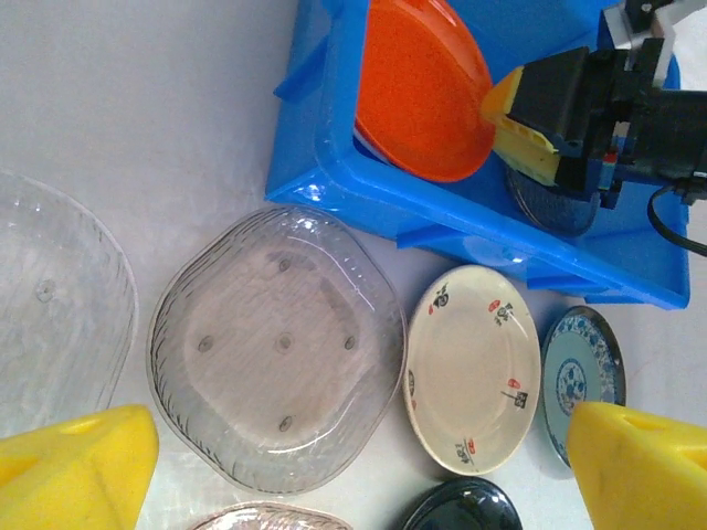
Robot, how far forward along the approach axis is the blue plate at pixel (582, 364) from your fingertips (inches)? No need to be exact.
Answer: Roughly 11 in ahead of the tips.
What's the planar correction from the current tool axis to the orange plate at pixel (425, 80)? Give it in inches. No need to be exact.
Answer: You'd move 2 in right and 2 in up.
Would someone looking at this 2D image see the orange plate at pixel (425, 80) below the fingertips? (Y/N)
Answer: N.
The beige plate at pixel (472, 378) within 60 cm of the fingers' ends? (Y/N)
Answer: Y.
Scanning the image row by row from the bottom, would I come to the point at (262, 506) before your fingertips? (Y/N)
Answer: Y.
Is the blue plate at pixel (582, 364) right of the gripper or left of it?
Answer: Hmm, right.
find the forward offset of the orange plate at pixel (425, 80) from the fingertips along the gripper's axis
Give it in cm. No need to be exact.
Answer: 27 cm more.
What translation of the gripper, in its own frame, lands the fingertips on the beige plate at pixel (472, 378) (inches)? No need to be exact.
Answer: It's 3 in right, 6 in down and 8 in forward.
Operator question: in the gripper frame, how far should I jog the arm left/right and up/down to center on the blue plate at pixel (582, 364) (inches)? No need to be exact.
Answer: In the gripper's own frame, pointing the fingers straight at the blue plate at pixel (582, 364) calls for a shift of 9 in right and 8 in down.
